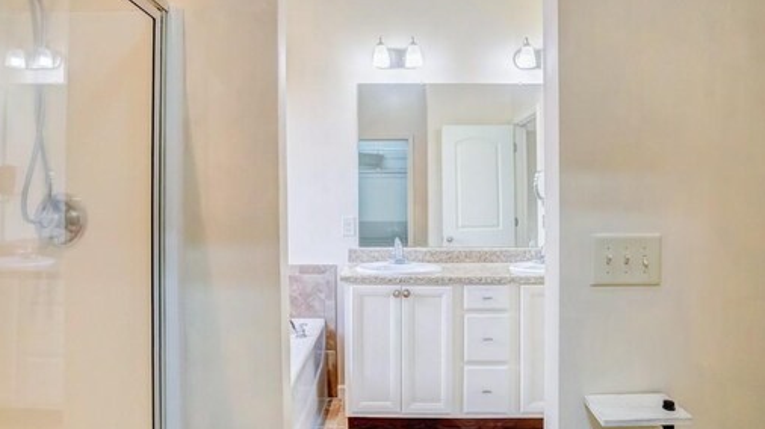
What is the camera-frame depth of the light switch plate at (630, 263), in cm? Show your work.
Opposite edges: (591, 259), (661, 259)
Actual size across the line of sight ≈ 17.1 cm
Apparent size = 661 - 591 = 70 px
Focal length ≈ 480 px
Depth = focal length × actual size / apparent size = 480 × 17.1 / 70 = 117.3 cm
